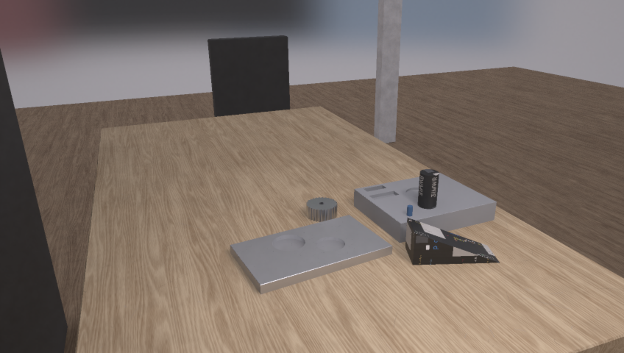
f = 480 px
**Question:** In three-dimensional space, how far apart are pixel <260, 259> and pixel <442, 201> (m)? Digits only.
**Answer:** 0.32

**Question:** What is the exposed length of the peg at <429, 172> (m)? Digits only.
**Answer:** 0.06

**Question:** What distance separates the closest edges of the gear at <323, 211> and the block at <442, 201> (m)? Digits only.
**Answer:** 0.04

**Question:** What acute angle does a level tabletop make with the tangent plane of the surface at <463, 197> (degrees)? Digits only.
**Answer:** 0

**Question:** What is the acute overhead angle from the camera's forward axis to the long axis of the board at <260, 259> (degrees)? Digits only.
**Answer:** 63

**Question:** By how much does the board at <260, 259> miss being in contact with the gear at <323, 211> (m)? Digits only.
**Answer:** 0.02

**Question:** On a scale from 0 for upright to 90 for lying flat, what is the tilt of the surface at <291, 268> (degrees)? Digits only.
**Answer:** 90

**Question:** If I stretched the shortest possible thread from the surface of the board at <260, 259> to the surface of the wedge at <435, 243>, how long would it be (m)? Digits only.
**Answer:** 0.02

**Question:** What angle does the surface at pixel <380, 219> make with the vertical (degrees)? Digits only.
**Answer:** 0

